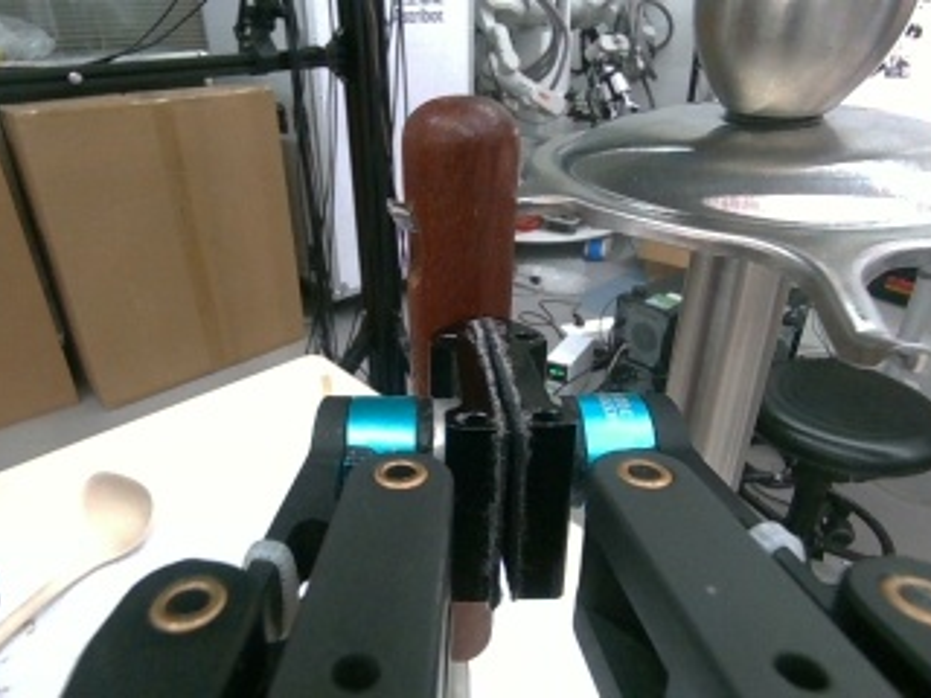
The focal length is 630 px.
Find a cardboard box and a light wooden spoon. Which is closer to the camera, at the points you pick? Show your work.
Cardboard box: pixel (146, 167), depth ≈ 184.2 cm
Light wooden spoon: pixel (114, 495), depth ≈ 57.0 cm
Depths: 57.0 < 184.2
Answer: light wooden spoon
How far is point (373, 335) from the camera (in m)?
1.673
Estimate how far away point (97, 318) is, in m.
1.887
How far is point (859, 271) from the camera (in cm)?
8.2
